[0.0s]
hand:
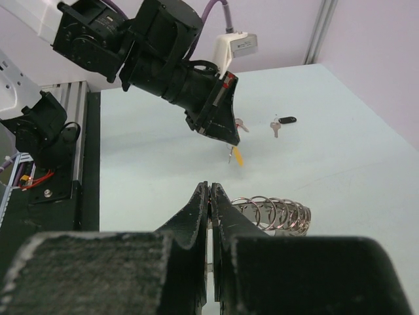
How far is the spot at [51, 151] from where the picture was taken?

about 473 mm

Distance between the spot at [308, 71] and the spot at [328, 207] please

about 507 mm

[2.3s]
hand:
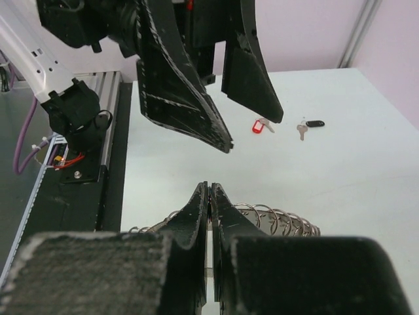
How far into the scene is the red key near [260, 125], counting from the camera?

about 622 mm

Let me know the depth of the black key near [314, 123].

about 628 mm

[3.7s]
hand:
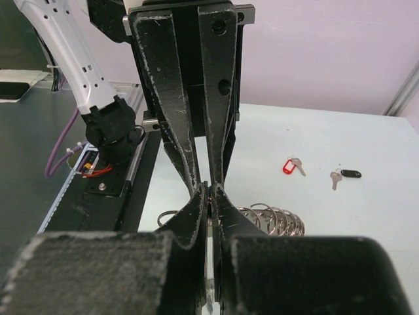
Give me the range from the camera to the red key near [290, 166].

about 594 mm

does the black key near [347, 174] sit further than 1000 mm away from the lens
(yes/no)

no

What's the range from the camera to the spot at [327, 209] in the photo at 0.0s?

about 478 mm

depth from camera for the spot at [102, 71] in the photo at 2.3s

about 760 mm

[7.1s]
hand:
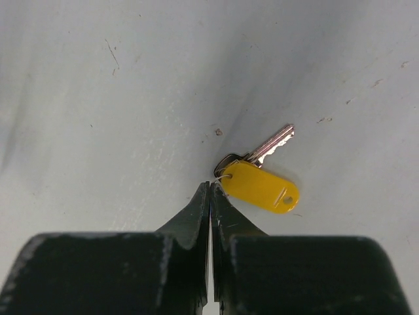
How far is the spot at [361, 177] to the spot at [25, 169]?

about 213 mm

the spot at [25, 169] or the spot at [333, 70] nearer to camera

the spot at [333, 70]

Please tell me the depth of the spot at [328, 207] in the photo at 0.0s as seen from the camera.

about 482 mm

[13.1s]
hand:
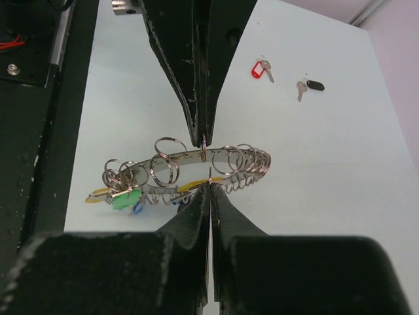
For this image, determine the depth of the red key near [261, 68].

about 524 mm

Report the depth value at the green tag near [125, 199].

about 202 mm

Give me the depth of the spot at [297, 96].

about 535 mm

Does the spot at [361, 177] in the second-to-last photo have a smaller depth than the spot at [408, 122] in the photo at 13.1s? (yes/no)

yes

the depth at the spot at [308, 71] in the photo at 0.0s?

about 815 mm

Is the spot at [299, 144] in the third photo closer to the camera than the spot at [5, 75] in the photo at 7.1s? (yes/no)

no

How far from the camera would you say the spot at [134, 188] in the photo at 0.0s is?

about 494 mm

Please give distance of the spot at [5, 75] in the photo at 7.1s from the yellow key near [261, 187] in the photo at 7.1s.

about 160 mm

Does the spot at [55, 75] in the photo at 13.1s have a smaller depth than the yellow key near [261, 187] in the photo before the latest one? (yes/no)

no

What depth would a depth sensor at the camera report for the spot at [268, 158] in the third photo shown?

about 610 mm

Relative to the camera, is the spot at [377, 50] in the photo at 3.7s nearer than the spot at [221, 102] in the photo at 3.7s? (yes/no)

no

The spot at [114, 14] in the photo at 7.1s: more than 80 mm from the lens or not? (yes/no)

yes

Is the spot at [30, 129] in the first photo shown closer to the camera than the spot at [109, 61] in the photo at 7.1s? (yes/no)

no

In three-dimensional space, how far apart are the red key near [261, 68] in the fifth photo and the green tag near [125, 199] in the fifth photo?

about 424 mm

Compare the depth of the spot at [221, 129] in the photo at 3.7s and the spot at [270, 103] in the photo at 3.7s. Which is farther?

the spot at [270, 103] in the photo at 3.7s

